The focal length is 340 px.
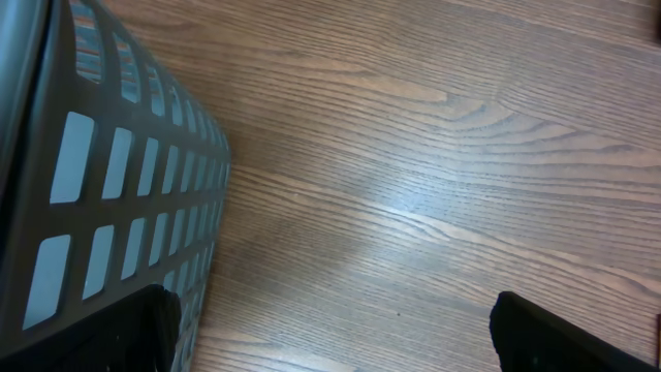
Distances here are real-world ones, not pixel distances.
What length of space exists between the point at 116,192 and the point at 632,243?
0.428m

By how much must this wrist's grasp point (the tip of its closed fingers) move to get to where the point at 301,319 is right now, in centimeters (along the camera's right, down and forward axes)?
(-3.0, 9.8, 23.7)

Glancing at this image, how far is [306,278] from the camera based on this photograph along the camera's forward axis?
333mm

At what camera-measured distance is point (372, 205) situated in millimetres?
331

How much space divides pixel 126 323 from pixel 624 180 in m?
0.418

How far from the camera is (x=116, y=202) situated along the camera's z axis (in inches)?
4.88

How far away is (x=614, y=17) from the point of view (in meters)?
0.326

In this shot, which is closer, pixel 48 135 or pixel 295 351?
pixel 48 135

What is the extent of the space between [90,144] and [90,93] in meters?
0.016

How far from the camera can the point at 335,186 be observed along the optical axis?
1.088 ft

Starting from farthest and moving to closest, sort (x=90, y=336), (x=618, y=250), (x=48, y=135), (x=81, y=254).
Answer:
(x=618, y=250) > (x=81, y=254) > (x=48, y=135) > (x=90, y=336)

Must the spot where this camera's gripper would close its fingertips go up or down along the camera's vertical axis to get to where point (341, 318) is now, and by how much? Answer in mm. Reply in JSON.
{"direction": "down", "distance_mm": 96}

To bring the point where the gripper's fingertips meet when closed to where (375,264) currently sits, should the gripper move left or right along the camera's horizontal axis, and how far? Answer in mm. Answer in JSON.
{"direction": "right", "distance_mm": 43}

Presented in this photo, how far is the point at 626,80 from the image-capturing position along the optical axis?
0.326 metres

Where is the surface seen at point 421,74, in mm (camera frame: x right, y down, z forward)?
(88, -111, 330)

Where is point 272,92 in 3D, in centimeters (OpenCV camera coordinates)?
(-6.0, -9.4, 33.3)

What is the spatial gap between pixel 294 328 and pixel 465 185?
8.65 inches

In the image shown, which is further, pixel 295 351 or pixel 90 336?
pixel 295 351

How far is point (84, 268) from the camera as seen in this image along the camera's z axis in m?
0.111

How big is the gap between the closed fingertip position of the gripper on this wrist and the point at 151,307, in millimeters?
47

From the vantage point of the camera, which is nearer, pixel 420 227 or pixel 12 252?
pixel 12 252

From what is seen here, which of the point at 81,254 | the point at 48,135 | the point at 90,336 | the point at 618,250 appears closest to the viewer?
the point at 90,336

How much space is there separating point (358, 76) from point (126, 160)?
250mm

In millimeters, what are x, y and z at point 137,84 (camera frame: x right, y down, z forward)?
(-76, -40, 130)

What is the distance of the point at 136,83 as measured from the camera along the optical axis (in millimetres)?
130

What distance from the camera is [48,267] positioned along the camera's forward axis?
0.094 m

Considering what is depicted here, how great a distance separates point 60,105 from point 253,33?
27.8 cm
